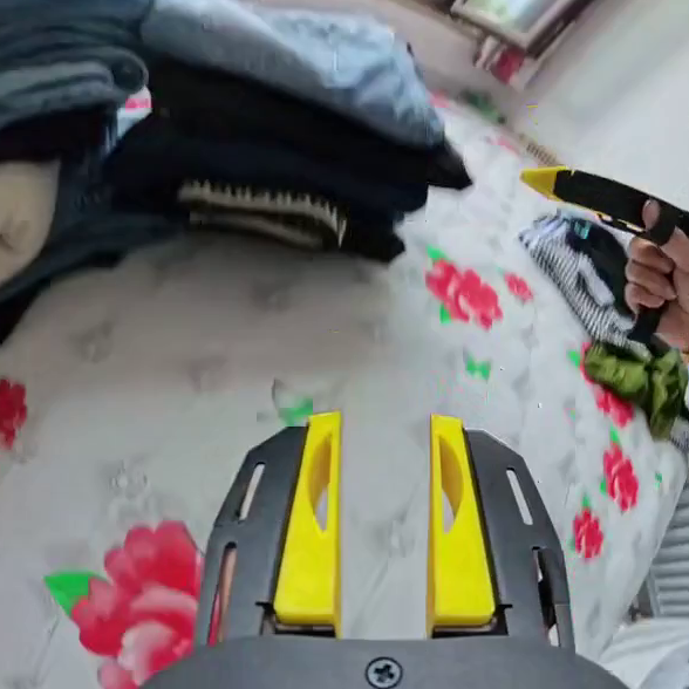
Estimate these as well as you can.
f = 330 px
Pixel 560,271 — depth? Around 650 mm.
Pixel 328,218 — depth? Around 347 mm.
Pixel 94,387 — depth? Around 243 mm.
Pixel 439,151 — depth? Around 312 mm.
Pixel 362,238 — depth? Around 415 mm.
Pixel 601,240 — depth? Around 728 mm.
